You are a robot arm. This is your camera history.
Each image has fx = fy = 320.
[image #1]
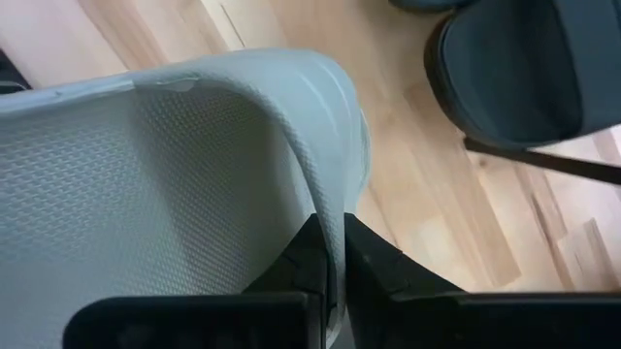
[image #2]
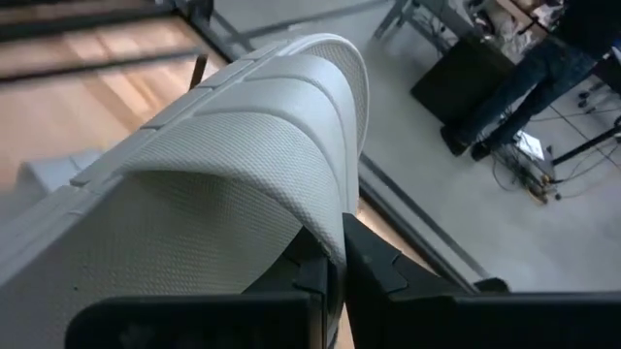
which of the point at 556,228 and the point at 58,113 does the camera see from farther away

the point at 556,228

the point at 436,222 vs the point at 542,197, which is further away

the point at 542,197

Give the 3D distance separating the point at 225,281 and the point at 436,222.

227.0 centimetres

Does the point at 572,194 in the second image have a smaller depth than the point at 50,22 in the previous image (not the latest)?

no

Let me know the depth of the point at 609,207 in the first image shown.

30.7 centimetres

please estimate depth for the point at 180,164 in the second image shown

7.7 centimetres

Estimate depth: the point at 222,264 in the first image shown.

13.4 centimetres

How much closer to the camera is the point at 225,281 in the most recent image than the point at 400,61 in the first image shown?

12.8 centimetres

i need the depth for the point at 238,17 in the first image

24.1 centimetres

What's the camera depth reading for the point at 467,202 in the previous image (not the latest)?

29.0 centimetres

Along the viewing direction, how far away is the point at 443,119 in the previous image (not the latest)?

27.3 centimetres

